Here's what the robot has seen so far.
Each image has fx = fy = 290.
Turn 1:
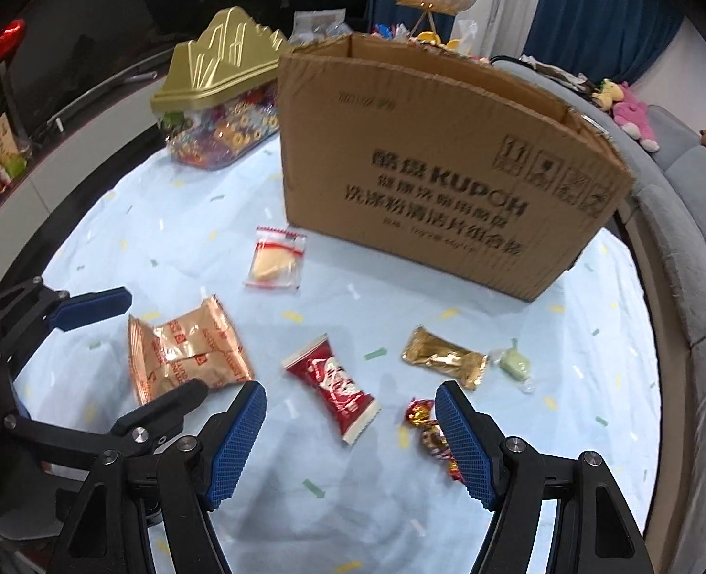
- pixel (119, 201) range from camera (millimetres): 270
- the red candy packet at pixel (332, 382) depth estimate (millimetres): 165
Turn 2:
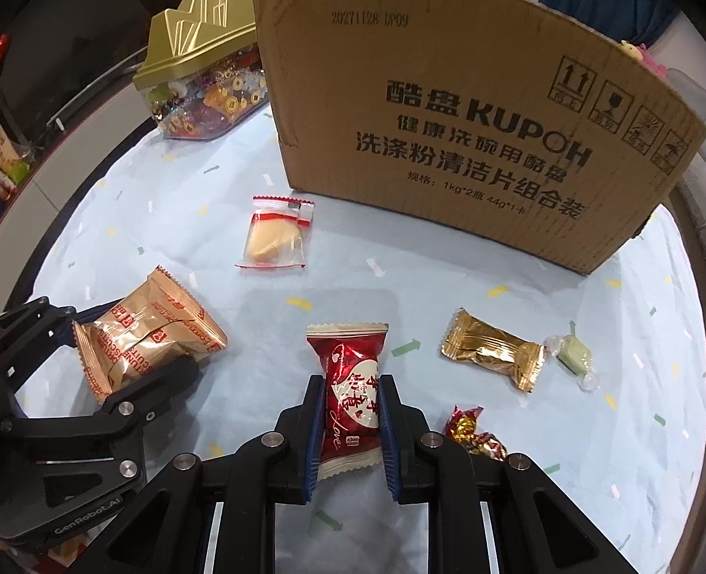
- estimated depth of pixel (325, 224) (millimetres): 190
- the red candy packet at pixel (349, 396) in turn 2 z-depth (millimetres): 103
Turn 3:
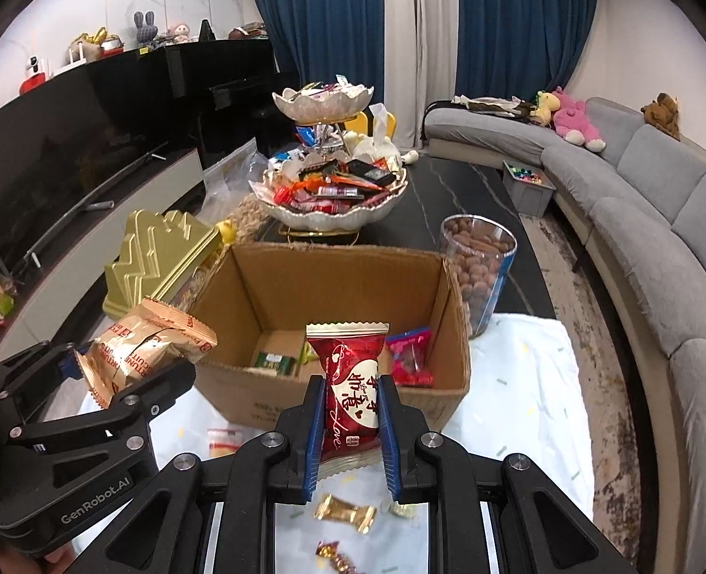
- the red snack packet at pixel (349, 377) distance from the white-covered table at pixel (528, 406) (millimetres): 314
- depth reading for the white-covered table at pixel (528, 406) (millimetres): 300
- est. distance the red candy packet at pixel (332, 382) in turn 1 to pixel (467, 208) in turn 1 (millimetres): 140
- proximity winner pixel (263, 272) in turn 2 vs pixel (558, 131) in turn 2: pixel (558, 131) in turn 2
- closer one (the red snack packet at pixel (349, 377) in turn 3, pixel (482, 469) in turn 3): pixel (482, 469) in turn 3
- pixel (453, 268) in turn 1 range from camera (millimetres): 232
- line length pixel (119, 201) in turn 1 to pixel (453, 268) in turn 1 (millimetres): 384
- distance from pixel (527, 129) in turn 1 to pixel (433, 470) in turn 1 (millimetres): 206
